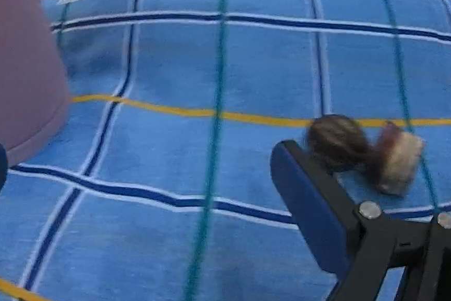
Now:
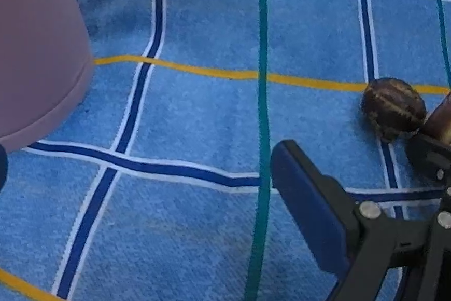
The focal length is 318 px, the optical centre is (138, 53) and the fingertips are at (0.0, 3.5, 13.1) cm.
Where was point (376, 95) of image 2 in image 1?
[318, 130]
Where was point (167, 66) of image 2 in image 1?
[132, 104]
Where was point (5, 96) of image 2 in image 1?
out of view
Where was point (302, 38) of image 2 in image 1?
[256, 79]
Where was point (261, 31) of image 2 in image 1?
[217, 74]
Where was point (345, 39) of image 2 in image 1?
[297, 78]
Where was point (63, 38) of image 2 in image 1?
[42, 77]
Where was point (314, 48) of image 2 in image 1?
[267, 87]
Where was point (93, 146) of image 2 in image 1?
[64, 169]
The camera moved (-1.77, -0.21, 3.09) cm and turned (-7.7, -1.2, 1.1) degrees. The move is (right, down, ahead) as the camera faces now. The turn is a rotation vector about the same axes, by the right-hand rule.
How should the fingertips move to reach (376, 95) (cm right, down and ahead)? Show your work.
Match in image 1: (318, 130)
Lens distortion: too large to triangulate
Depth ~ 13.4 cm
Right of the camera ~ 12.7 cm
Down from the camera ~ 2.2 cm
Offset = (right, down, depth) - fingertips = (12.7, 2.2, 13.4) - (0.0, 3.5, 13.1) = (12.7, -1.3, 0.3) cm
Is that point where the fingertips would close? no
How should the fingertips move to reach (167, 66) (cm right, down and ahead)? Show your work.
Match in image 1: (132, 104)
Lens distortion: small
Without the rotation = (132, 104) rotated by (7.7, 1.2, -1.1) degrees = (139, 61)
Shift in x = 139 - 167 = -28 px
Pixels from centre = 139 - 138 = 1 px
Depth = (focal length * move right - pixels from centre * move ahead) / shift = (318 * (-1.77) - 1 * 3.09) / (-28) = (-562.86 - 3.09) / (-28) = -565.95 / (-28) = 20.2 cm
Right of the camera = (x - centre x) * depth / focal length = (167 - 138) * 20.2 / 318 = 1.8 cm
Down from the camera = (y - centre y) * depth / focal length = (66 - 53) * 20.2 / 318 = 0.8 cm
Offset = (right, down, depth) - fingertips = (1.8, 0.8, 20.2) - (0.0, 3.5, 13.1) = (1.8, -2.7, 7.1) cm
Is that point where the fingertips would close? no
